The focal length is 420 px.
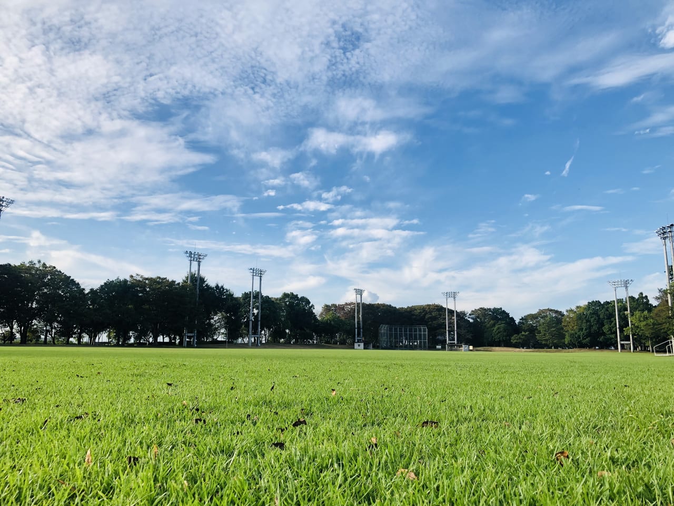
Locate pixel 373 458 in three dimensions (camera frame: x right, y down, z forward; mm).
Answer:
(221, 1261, 2562)

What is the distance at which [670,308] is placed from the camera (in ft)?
154

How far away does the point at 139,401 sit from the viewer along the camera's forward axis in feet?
15.1

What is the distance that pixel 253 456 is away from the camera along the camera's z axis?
2643mm

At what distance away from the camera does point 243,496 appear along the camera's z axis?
2004 mm

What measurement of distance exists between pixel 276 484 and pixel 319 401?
2.78m

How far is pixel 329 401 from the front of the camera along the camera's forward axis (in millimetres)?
4891

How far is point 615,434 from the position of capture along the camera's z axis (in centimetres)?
330

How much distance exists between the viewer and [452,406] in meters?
4.52

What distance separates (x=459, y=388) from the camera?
248 inches

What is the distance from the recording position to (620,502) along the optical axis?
78.2 inches

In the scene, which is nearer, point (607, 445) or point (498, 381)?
point (607, 445)

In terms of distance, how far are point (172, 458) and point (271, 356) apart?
852 inches

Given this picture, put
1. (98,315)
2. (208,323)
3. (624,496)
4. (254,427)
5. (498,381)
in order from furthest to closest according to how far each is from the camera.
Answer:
(208,323), (98,315), (498,381), (254,427), (624,496)

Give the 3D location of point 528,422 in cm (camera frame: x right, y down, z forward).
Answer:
(171, 151, 372)

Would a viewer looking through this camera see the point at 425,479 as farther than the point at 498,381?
No

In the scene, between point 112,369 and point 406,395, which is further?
point 112,369

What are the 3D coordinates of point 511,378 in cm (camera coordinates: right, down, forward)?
(359, 257, 859)

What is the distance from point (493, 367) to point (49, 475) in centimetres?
1275

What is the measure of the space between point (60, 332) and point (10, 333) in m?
6.26

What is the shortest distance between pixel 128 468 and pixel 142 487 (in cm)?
33

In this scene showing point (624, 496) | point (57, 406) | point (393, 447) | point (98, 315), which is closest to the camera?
point (624, 496)

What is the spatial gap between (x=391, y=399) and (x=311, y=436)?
7.02 feet
